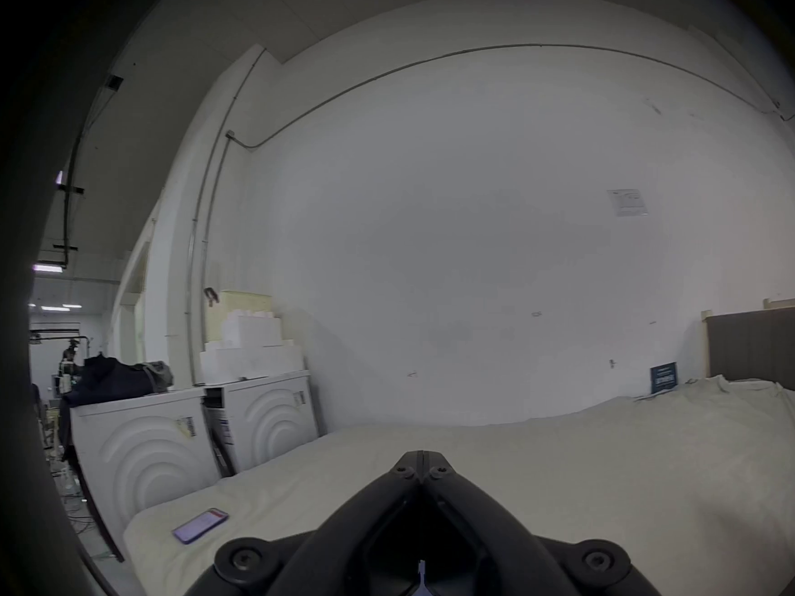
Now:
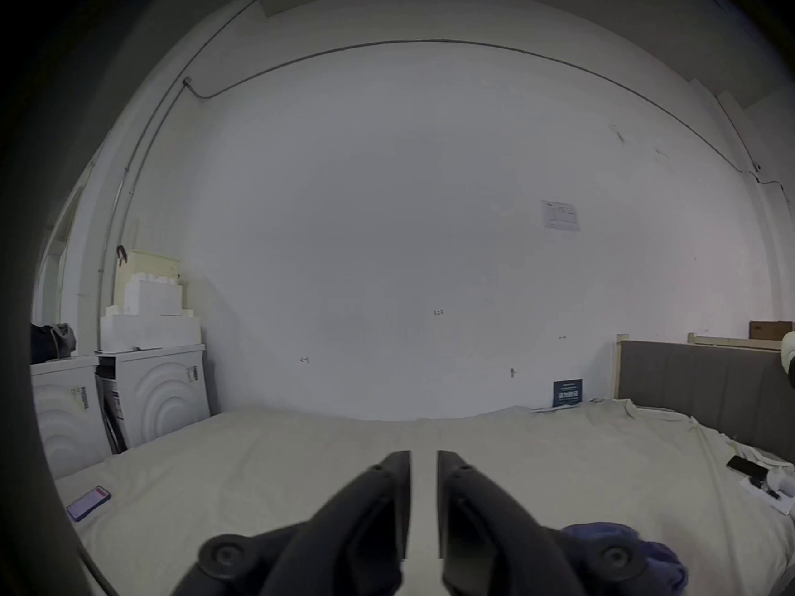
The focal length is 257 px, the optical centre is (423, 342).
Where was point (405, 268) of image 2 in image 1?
[500, 276]
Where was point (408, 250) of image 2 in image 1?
[500, 258]
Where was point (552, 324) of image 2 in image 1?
[642, 310]
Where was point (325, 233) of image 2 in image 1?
[416, 254]
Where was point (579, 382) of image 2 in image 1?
[673, 365]
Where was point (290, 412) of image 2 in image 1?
[402, 425]
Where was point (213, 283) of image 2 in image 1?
[310, 313]
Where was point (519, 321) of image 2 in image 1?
[612, 312]
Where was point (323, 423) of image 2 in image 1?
[440, 432]
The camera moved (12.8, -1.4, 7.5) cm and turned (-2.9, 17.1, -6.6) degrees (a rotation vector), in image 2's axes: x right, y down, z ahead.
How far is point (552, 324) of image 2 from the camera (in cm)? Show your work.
Match in image 1: (642, 310)
Lens distortion: too large to triangulate
Depth ≈ 114.5 cm
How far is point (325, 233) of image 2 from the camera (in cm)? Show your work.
Match in image 1: (416, 254)
Lens distortion: too large to triangulate
Depth ≈ 112.3 cm
